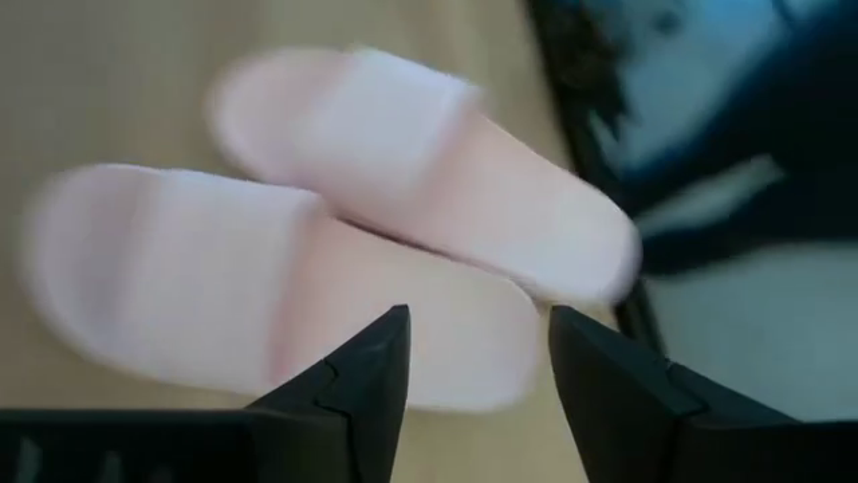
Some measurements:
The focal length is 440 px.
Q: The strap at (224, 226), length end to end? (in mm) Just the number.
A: 84
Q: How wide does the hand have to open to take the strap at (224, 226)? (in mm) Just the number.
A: 59
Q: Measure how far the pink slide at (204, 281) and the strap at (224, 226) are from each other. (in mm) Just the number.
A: 23
